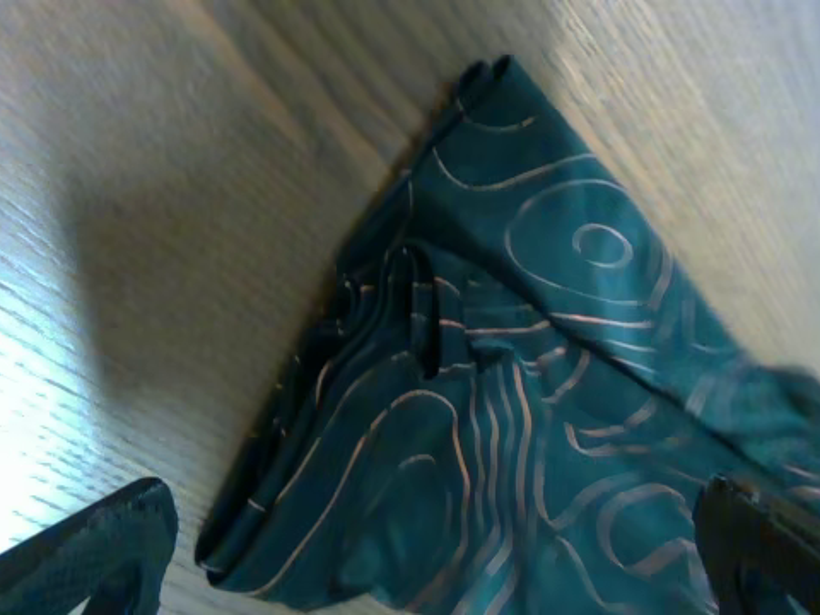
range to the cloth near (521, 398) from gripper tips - 5 inches.
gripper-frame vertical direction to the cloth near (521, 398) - Down.
